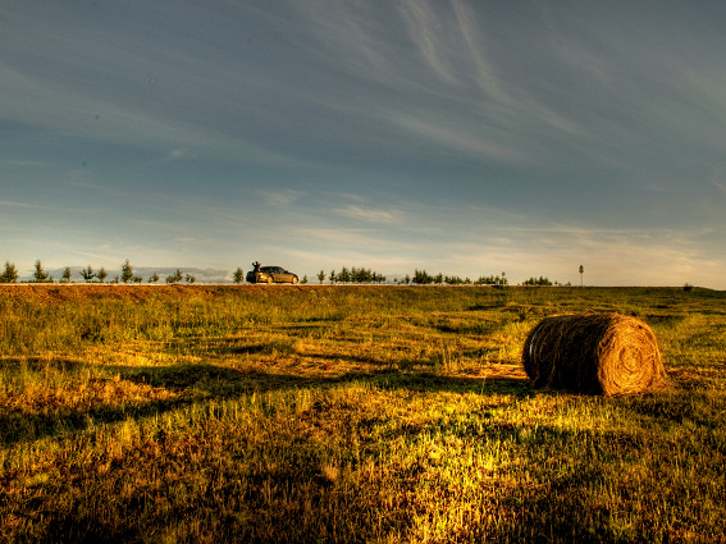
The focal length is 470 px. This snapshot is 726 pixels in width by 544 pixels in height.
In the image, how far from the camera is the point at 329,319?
25.4m

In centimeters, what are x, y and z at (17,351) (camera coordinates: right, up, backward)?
(-1075, -249, -1511)

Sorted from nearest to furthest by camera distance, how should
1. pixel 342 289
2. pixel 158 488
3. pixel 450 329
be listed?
pixel 158 488 < pixel 450 329 < pixel 342 289

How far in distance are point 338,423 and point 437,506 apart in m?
3.33

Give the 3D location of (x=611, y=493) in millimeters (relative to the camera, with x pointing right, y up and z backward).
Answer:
(2773, -2476, -5140)

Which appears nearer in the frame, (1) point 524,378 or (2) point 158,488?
(2) point 158,488

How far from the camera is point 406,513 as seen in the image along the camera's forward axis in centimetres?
489

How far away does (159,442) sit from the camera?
7.37 meters

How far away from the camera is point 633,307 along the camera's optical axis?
3727 centimetres

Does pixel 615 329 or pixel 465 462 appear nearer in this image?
pixel 465 462

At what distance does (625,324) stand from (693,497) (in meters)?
6.29

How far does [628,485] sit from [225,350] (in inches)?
512

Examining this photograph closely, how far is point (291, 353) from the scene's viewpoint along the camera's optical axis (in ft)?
50.0

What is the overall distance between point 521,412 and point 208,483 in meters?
5.54

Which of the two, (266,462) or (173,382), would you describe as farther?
(173,382)

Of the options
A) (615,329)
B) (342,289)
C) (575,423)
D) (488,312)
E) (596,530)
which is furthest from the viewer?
(342,289)

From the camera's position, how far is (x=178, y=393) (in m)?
10.6

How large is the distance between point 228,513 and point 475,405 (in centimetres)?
562

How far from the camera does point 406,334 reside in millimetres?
19534

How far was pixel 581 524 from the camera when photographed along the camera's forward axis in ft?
15.1

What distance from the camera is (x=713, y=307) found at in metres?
39.7

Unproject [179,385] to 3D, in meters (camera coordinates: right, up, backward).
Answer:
(-4.32, -2.70, -11.31)

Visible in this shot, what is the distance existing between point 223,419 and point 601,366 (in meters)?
7.94
